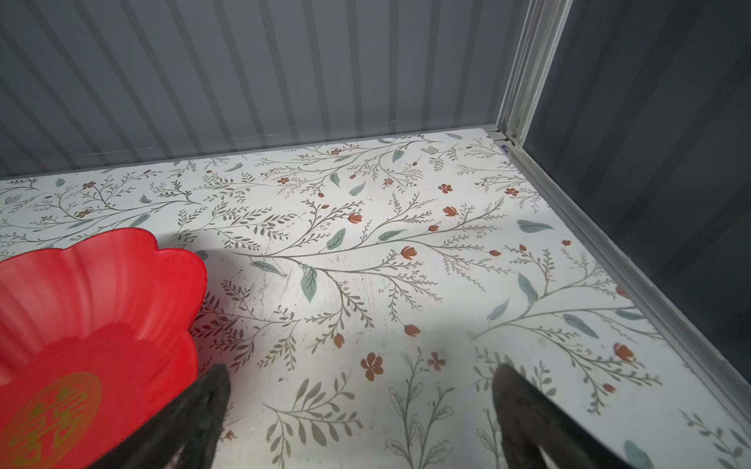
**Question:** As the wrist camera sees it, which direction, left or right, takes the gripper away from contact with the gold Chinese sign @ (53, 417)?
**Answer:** right

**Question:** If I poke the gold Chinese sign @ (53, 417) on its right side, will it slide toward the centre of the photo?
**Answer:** no

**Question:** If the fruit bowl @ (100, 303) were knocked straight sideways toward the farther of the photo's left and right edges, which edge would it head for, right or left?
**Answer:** right

